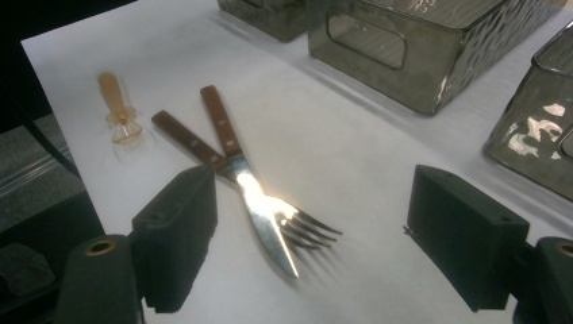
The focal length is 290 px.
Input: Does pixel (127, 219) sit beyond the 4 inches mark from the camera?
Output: yes
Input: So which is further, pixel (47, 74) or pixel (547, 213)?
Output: pixel (47, 74)
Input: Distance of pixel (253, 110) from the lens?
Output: 10.7 inches
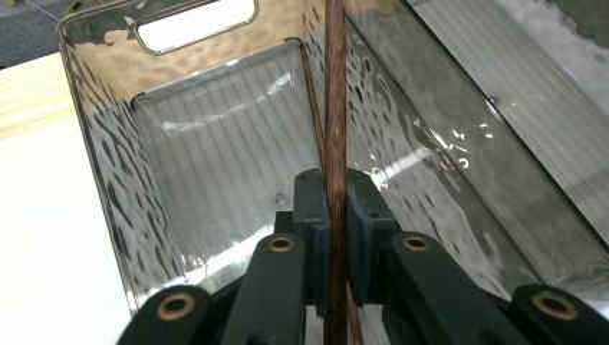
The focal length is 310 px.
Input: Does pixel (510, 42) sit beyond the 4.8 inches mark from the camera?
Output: yes
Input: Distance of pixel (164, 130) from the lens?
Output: 9.3 inches
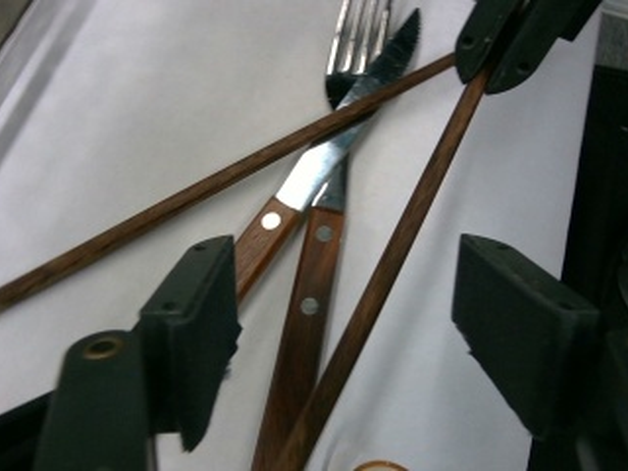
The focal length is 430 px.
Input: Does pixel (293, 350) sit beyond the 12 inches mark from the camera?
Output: no
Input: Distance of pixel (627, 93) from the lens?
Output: 11.7 inches
